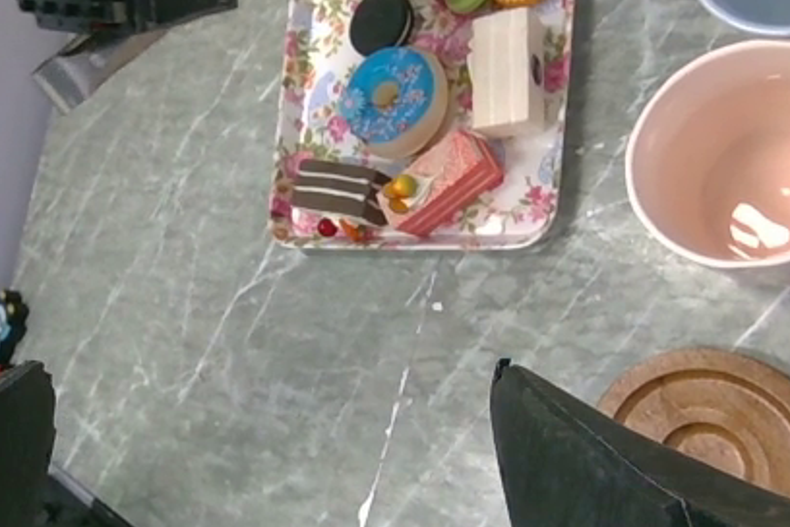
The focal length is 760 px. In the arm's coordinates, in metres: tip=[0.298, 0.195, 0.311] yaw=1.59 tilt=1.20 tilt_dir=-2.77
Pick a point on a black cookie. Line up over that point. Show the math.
Black cookie: pixel (382, 24)
Going straight down, the gripper lands at: (700, 407)
Gap right in the image ≈ -0.164 m
Gap up in the image ≈ 0.250 m
Image right, in the arm's axes = (cos(yaw), sin(yaw)) = (cos(1.59), sin(1.59)) = (-0.019, 1.000)
Image up, in the arm's axes = (-sin(yaw), cos(yaw)) = (-1.000, -0.019)
Move = gap right · image right + gap up · image up = -0.164 · (-0.019, 1.000) + 0.250 · (-1.000, -0.019) = (-0.247, -0.169) m
Target = tip + move = (0.298, 0.195) + (-0.247, -0.169) = (0.051, 0.026) m
Distance to move = √((-0.247)² + (-0.169)²) = 0.299 m
Lined up before the move (within 0.02 m)? 0.299 ≥ 0.02, so no
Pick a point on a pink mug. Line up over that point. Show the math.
Pink mug: pixel (759, 150)
Going straight down, the gripper lands at: (700, 407)
Gap right in the image ≈ 0.037 m
Gap up in the image ≈ 0.117 m
Image right, in the arm's axes = (cos(yaw), sin(yaw)) = (cos(1.59), sin(1.59)) = (-0.019, 1.000)
Image up, in the arm's axes = (-sin(yaw), cos(yaw)) = (-1.000, -0.019)
Move = gap right · image right + gap up · image up = 0.037 · (-0.019, 1.000) + 0.117 · (-1.000, -0.019) = (-0.118, 0.035) m
Target = tip + move = (0.298, 0.195) + (-0.118, 0.035) = (0.180, 0.230) m
Distance to move = √((-0.118)² + 0.035²) = 0.123 m
Lined up before the move (within 0.02 m)? 0.123 ≥ 0.02, so no
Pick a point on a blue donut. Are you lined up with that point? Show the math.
Blue donut: pixel (403, 68)
Going straight down, the gripper lands at: (700, 407)
Gap right in the image ≈ -0.137 m
Gap up in the image ≈ 0.204 m
Image right, in the arm's axes = (cos(yaw), sin(yaw)) = (cos(1.59), sin(1.59)) = (-0.019, 1.000)
Image up, in the arm's axes = (-sin(yaw), cos(yaw)) = (-1.000, -0.019)
Move = gap right · image right + gap up · image up = -0.137 · (-0.019, 1.000) + 0.204 · (-1.000, -0.019) = (-0.201, -0.141) m
Target = tip + move = (0.298, 0.195) + (-0.201, -0.141) = (0.097, 0.054) m
Distance to move = √((-0.201)² + (-0.141)²) = 0.246 m
Lined up (within 0.02 m)? 0.246 ≥ 0.02, so no
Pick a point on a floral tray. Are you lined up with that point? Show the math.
Floral tray: pixel (514, 214)
Going straight down, the gripper lands at: (700, 407)
Gap right in the image ≈ -0.089 m
Gap up in the image ≈ 0.111 m
Image right, in the arm's axes = (cos(yaw), sin(yaw)) = (cos(1.59), sin(1.59)) = (-0.019, 1.000)
Image up, in the arm's axes = (-sin(yaw), cos(yaw)) = (-1.000, -0.019)
Move = gap right · image right + gap up · image up = -0.089 · (-0.019, 1.000) + 0.111 · (-1.000, -0.019) = (-0.109, -0.091) m
Target = tip + move = (0.298, 0.195) + (-0.109, -0.091) = (0.189, 0.104) m
Distance to move = √((-0.109)² + (-0.091)²) = 0.142 m
Lined up (within 0.02 m)? 0.142 ≥ 0.02, so no
